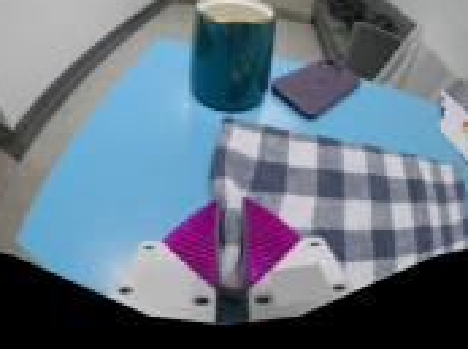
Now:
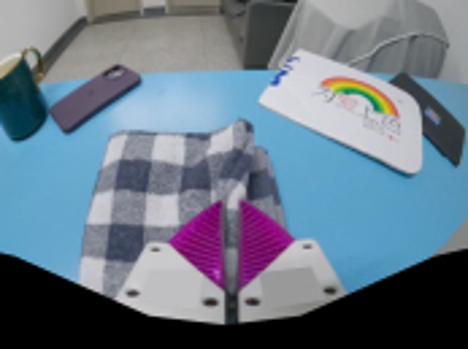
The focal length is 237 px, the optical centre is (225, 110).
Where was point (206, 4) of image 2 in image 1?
[298, 10]
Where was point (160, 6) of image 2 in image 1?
hidden
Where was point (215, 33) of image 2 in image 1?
[305, 42]
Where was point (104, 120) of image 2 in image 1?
[344, 116]
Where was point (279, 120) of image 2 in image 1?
[452, 148]
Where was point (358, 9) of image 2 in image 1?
[465, 62]
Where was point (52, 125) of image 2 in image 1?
[279, 106]
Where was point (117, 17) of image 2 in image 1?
hidden
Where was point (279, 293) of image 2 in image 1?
on the gripper
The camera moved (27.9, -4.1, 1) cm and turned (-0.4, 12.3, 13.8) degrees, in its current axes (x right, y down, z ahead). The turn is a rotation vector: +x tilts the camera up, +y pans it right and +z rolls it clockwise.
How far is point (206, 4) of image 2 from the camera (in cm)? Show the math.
In image 1: (298, 10)
Lens distortion: too large to triangulate
Estimated depth: about 345.9 cm
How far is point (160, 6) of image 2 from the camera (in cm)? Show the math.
In image 1: hidden, so can't triangulate
Estimated depth: about 323.1 cm
